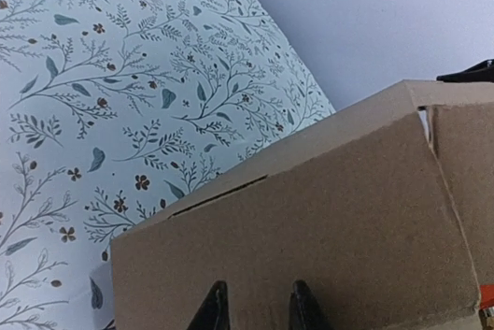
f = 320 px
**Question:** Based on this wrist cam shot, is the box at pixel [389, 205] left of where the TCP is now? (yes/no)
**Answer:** no

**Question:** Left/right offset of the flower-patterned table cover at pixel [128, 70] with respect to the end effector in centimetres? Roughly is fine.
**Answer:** 16 cm left

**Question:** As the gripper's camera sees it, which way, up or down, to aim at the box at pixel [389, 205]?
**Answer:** up

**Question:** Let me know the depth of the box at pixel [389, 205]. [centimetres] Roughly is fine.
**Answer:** 9 cm

